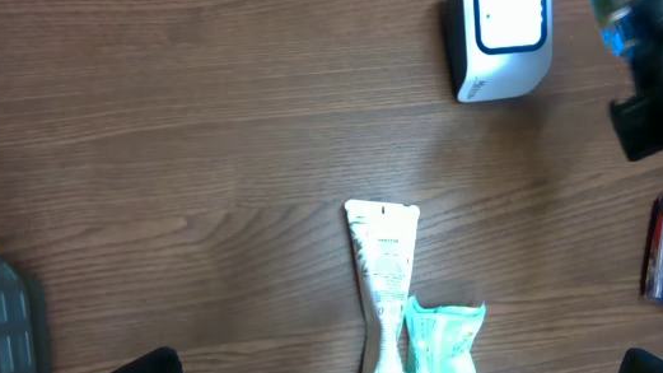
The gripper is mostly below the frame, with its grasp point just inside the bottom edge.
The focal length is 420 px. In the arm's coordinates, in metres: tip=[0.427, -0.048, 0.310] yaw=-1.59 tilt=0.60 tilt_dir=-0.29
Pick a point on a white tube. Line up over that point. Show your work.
White tube: pixel (381, 222)
Going straight down, the gripper lands at: (334, 296)
Error right in the picture: about 0.041 m
Error up in the picture: about 0.071 m
Picture right, in the arm's axes = (cos(yaw), sin(yaw)) = (cos(-1.59), sin(-1.59)) = (-0.019, -1.000)
Picture up, in the arm's axes = (-sin(yaw), cos(yaw)) = (1.000, -0.019)
Move = error right * picture right + error up * picture up = 0.041 * (-0.019, -1.000) + 0.071 * (1.000, -0.019) = (0.070, -0.042) m
Target = tip + move = (0.427, -0.048) + (0.070, -0.042) = (0.497, -0.090) m
Distance to move = sqrt(0.070^2 + (-0.042)^2) = 0.082 m
Lined up to begin with (within 0.02 m)? 0.082 >= 0.02, so no
